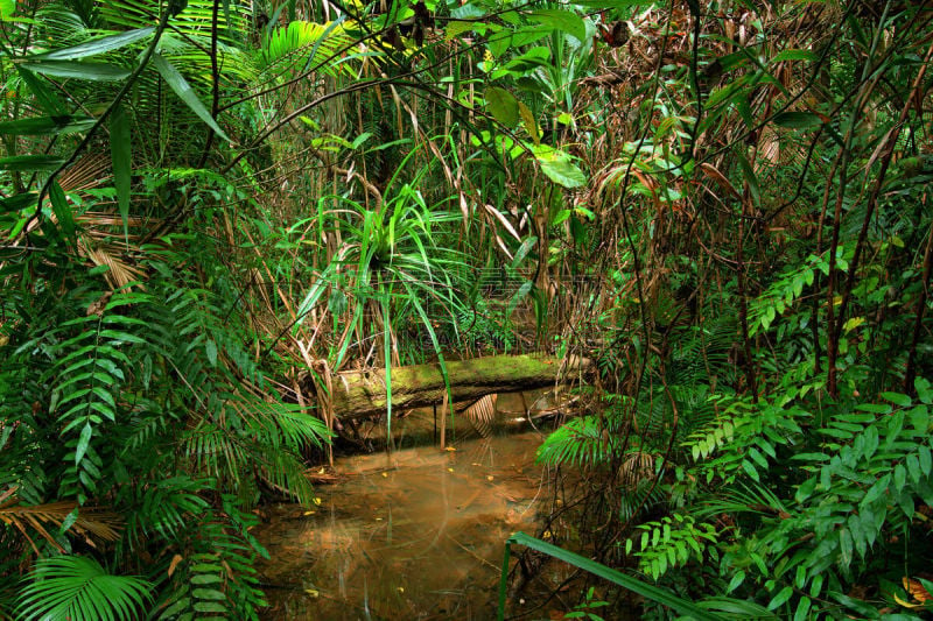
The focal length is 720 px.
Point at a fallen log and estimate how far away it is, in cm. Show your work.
Position in the image: (460, 374)
Edge pixels: (331, 397), (590, 362)
Span in pixels = √((590 − 331)² + (397 − 362)²) = 261 px
Real span ≈ 165.3 cm
Depth = focal length × real span / span in pixels = 720 × 165.3 / 261 = 456.0 cm
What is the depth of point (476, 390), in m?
4.709
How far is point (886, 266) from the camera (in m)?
2.554
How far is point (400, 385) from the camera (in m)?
4.500
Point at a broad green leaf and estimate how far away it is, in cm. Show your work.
Position in the image: (121, 162)
Edge pixels: (118, 105), (126, 237)
Span in pixels = √((126 − 118)² + (237 − 105)²) = 132 px
Real span ≈ 26.1 cm
Depth = focal length × real span / span in pixels = 720 × 26.1 / 132 = 142.4 cm
